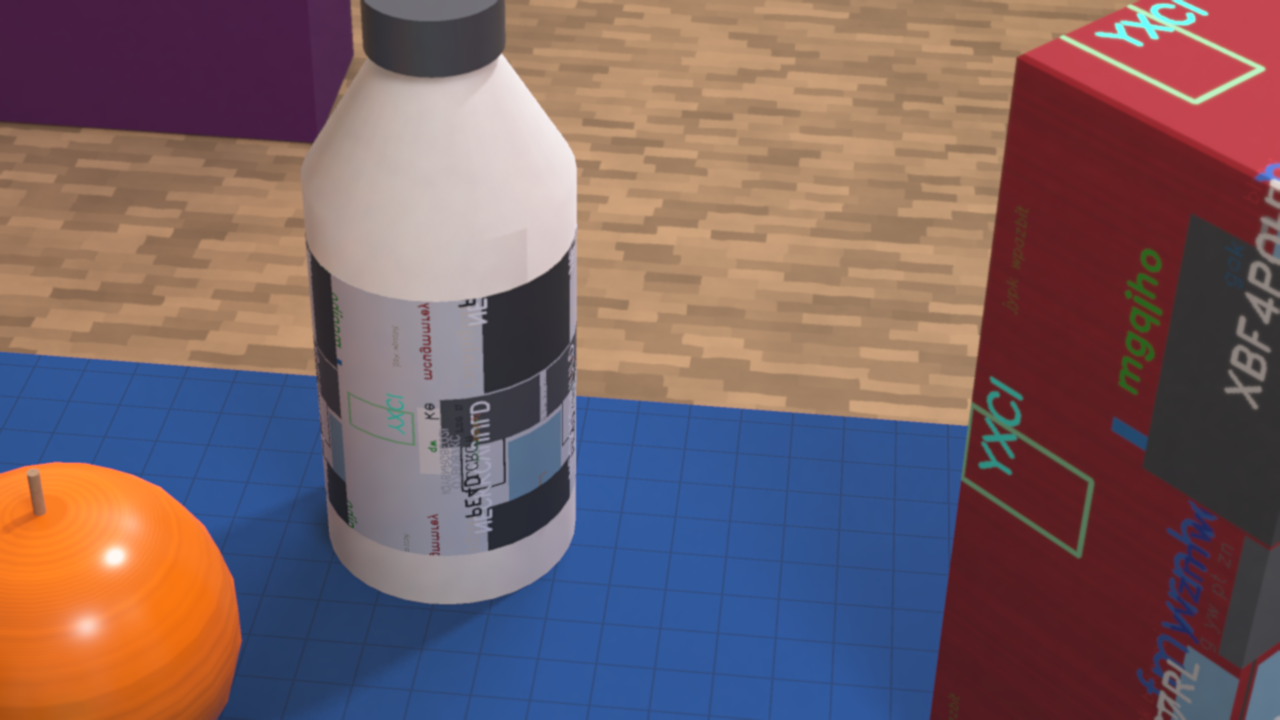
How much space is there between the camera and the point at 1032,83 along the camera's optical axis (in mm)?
396

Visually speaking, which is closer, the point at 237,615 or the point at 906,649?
the point at 237,615

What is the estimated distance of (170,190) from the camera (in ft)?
6.237

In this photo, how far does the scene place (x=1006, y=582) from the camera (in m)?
0.454

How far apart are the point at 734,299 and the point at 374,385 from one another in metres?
1.293

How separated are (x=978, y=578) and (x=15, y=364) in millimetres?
280

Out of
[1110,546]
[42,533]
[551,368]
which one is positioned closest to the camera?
[1110,546]

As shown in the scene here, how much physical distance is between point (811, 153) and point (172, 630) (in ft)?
5.072

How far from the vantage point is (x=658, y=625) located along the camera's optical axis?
0.535 m

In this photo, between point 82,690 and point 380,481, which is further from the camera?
point 380,481

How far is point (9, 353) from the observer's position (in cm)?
61.5

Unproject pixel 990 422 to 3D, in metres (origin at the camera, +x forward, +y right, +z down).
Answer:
(0.439, 0.066, 0.012)

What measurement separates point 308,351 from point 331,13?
1.250 feet

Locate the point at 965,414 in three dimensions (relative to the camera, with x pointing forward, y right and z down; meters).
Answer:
(1.679, 0.236, 0.040)

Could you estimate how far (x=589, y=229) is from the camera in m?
1.866

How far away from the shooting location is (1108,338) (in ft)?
1.330

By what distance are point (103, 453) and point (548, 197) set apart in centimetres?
15.8

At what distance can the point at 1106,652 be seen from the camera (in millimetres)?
438

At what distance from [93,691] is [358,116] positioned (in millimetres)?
129

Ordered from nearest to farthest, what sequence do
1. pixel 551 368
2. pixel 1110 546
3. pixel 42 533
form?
pixel 1110 546
pixel 42 533
pixel 551 368

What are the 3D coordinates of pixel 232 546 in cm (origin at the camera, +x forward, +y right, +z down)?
(55.4, -9.8, 4.5)

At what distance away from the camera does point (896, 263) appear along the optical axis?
1835 mm
